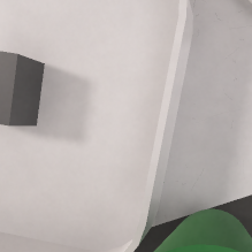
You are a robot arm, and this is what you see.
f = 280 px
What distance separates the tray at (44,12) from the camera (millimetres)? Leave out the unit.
220

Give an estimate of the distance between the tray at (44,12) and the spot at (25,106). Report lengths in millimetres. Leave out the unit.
66

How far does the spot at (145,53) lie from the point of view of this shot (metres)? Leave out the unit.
0.197

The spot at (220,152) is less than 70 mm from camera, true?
no

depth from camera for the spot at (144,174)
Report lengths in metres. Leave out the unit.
0.197

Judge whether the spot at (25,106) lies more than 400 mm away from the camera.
no

